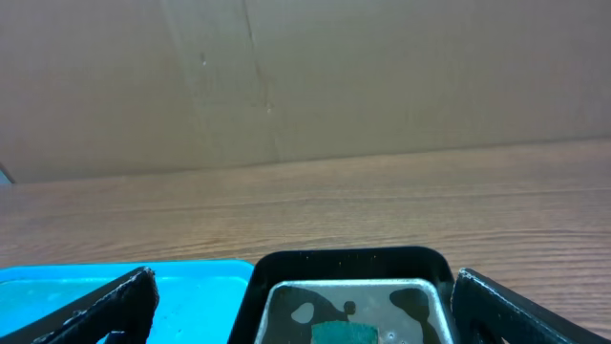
Q: How far back from the lens is the spot at pixel (572, 107)?
A: About 53.3 centimeters
Q: Is it the spot at pixel (218, 216) or the spot at pixel (374, 122) that's closer to the camera?
A: The spot at pixel (218, 216)
Q: Tell me which of the spot at pixel (305, 85) and the spot at pixel (210, 268) sits nearer to the lens.
A: The spot at pixel (210, 268)
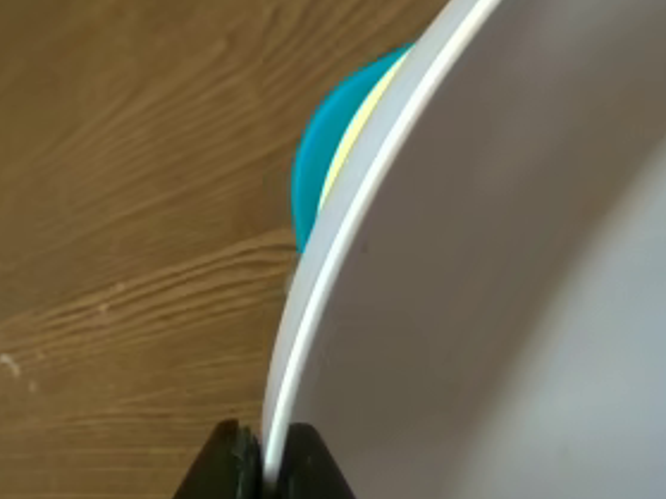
Q: How far back from the lens is the spot at pixel (557, 493)?
A: About 14.3 centimeters
Q: Is it the spot at pixel (311, 189) or the spot at pixel (414, 414) that's closer to the camera?
A: The spot at pixel (414, 414)
Q: Tell me which of the spot at pixel (101, 292) and the spot at pixel (609, 454) sits nearer to the lens.
A: The spot at pixel (609, 454)
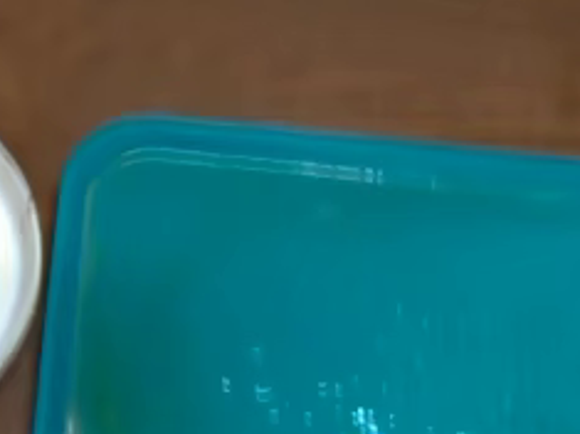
Q: How far back from the lens is the spot at pixel (107, 393)?
A: About 34.7 centimeters
Q: Tell me which of the spot at pixel (455, 97) and the spot at pixel (292, 267) sits nearer to the lens.
A: The spot at pixel (292, 267)
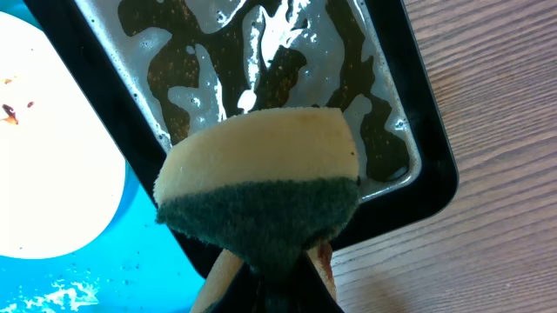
Q: How far back from the lens is the spot at pixel (265, 281)?
A: About 7.3 centimeters
